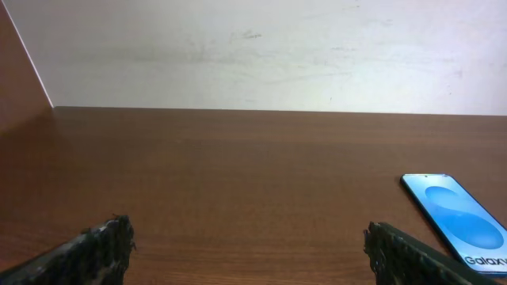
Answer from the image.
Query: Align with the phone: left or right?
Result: right
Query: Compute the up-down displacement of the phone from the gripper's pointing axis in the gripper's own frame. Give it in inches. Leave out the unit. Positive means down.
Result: 6.0
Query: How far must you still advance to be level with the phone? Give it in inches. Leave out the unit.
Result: 5.8
